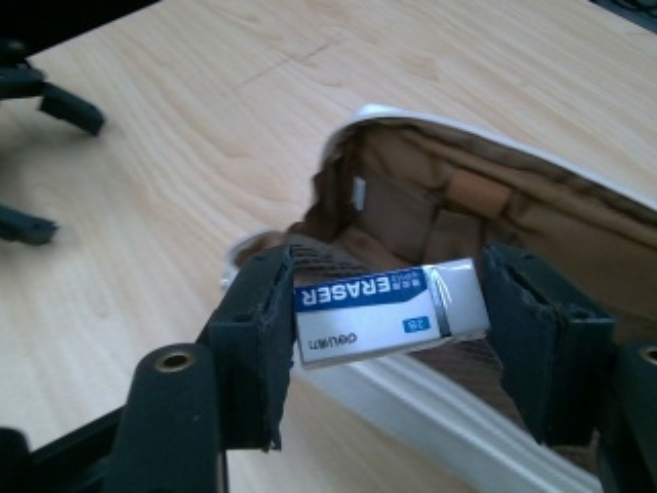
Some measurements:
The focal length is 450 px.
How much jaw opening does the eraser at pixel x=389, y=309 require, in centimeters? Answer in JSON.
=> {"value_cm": 1.6}
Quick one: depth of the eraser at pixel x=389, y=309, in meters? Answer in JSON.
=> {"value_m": 0.088}
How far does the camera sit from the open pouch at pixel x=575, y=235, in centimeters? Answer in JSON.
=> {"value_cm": 18.5}
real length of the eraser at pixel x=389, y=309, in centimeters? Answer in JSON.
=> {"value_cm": 3.8}
